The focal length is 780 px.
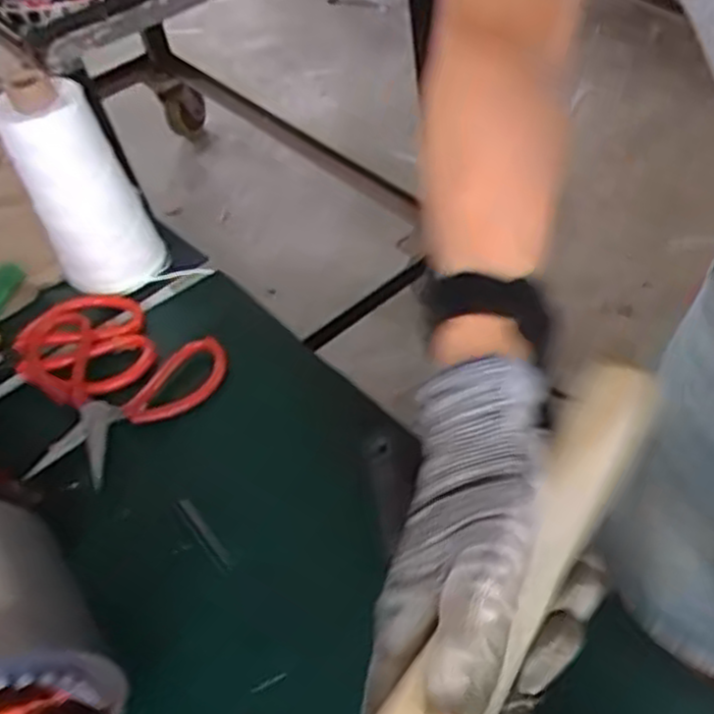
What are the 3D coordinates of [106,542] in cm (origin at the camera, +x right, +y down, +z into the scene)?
(-16.2, 12.3, 52.7)

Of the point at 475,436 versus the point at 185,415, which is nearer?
the point at 475,436

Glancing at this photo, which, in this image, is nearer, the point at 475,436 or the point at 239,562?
the point at 475,436

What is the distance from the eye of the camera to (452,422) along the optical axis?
0.301 m

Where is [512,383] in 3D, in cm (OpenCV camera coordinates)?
(6.1, 1.1, 29.8)

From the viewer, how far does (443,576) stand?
0.264 meters

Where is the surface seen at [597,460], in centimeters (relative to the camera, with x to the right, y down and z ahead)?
(10.2, 4.4, 31.8)

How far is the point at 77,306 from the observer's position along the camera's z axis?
0.645 meters

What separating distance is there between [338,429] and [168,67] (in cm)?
191.6

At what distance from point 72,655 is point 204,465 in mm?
207

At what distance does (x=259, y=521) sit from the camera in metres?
0.556

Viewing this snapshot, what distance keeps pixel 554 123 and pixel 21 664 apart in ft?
1.135

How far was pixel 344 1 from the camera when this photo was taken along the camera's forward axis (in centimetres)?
270.7

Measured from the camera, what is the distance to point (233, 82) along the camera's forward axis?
2.403 meters

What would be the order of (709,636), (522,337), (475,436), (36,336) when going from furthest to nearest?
(36,336), (709,636), (522,337), (475,436)

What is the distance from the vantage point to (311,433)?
0.584m

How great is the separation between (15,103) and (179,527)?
321 mm

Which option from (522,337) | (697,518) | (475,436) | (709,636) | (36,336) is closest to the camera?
(475,436)

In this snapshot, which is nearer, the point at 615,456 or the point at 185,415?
the point at 615,456

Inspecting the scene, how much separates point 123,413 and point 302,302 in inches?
47.76

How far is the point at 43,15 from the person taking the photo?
37.55 inches

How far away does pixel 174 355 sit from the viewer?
2.037 feet

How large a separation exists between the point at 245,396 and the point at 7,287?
234 mm
